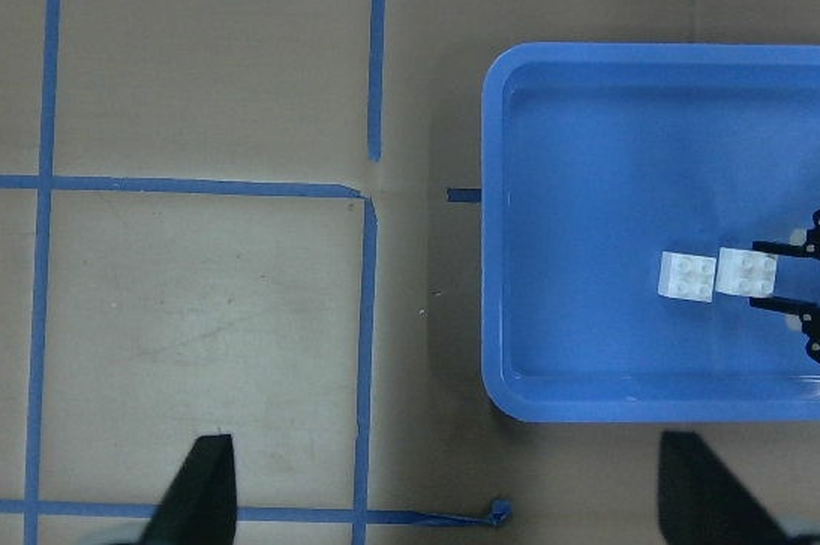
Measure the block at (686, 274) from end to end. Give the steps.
Real size ≈ 3.1 cm
Edges: (684, 298), (689, 255)
Apparent size = √((689 - 684)² + (298 - 255)²) = 43 px
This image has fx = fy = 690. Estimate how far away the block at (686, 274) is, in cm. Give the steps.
Distance from the camera = focal length × real size / apparent size = 690 × 3.1 / 43 = 49.7 cm
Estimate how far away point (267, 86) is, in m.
0.53
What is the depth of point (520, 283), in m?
0.52
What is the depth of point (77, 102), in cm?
52.3
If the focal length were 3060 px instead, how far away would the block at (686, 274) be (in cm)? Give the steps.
Distance from the camera = focal length × real size / apparent size = 3060 × 3.1 / 43 = 220.6 cm
